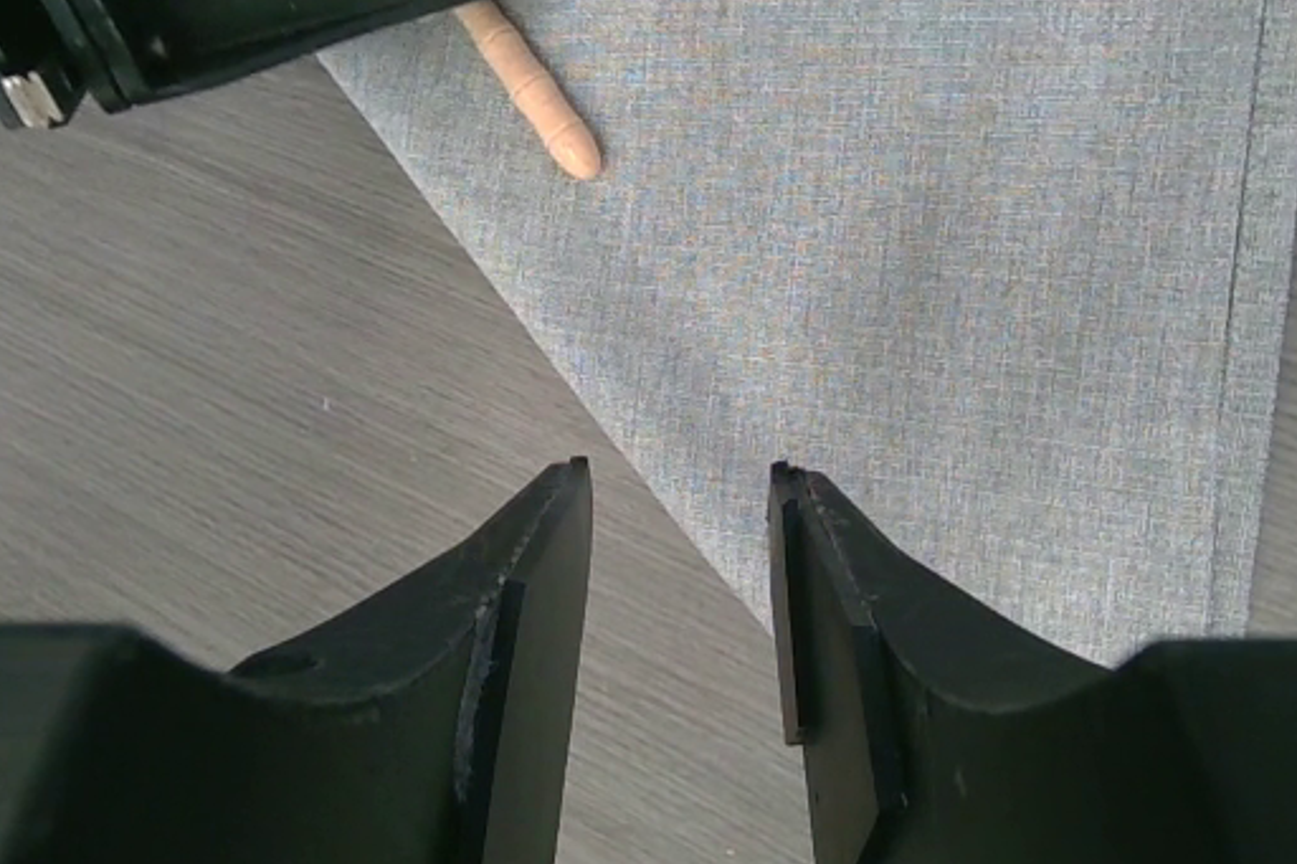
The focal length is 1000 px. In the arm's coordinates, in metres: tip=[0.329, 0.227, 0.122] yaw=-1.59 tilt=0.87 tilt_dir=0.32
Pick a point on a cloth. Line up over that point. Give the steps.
Cloth: at (930, 49)
Going straight down, the gripper lands at: (841, 424)
Error right in the picture ≈ 0.020 m
Error up in the picture ≈ 0.088 m
Picture right, in the arm's axes = (cos(yaw), sin(yaw)) = (cos(-1.59), sin(-1.59)) = (-0.019, -1.000)
Picture up, in the arm's axes = (-sin(yaw), cos(yaw)) = (1.000, -0.019)
Move = error right × picture right + error up × picture up = 0.020 × (-0.019, -1.000) + 0.088 × (1.000, -0.019) = (0.088, -0.022) m
New position = tip + move = (0.329, 0.227) + (0.088, -0.022) = (0.417, 0.205) m
Distance to move = √(0.088² + (-0.022)²) = 0.091 m
Lined up before the move (within 0.02 m)? 0.091 ≥ 0.02, so no
